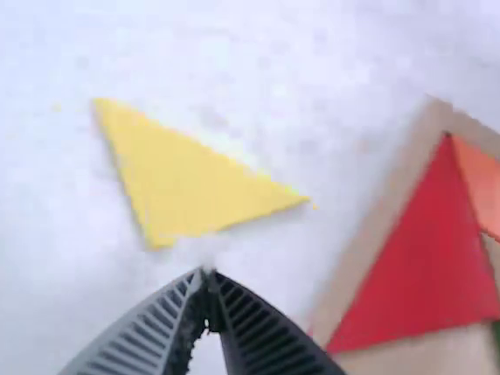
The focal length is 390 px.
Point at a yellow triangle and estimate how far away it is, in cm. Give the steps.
Pixel: (187, 190)
Edges: (152, 247), (203, 146)
Size in pixels = sqrt((203 - 152)^2 + (247 - 146)^2) = 113 px
True size ≈ 4.7 cm
Distance from the camera = focal length * true size / size in pixels = 390 * 4.7 / 113 = 16.2 cm
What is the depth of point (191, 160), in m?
0.165
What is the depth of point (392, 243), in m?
0.155
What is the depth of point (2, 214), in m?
0.172
